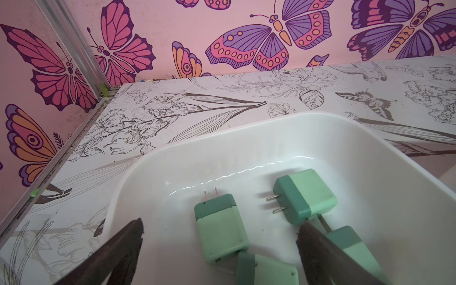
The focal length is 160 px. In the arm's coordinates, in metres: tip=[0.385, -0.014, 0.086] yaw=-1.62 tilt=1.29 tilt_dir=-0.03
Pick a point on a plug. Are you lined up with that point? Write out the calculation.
Plug: pixel (304, 196)
Spot straight below the gripper: (225, 256)
Error right in the image ≈ 0.079 m
Error up in the image ≈ 0.043 m
Image right, in the arm's axes = (cos(yaw), sin(yaw)) = (cos(-1.62), sin(-1.62)) = (-0.049, -0.999)
Image up, in the arm's axes = (-sin(yaw), cos(yaw)) = (0.999, -0.049)
Move = error right · image right + error up · image up = 0.079 · (-0.049, -0.999) + 0.043 · (0.999, -0.049) = (0.039, -0.081) m
New position = tip + move = (0.385, -0.014) + (0.039, -0.081) = (0.424, -0.095) m
Distance to move = √(0.039² + (-0.081)²) = 0.090 m
Lined up (within 0.02 m)? 0.090 ≥ 0.02, so no
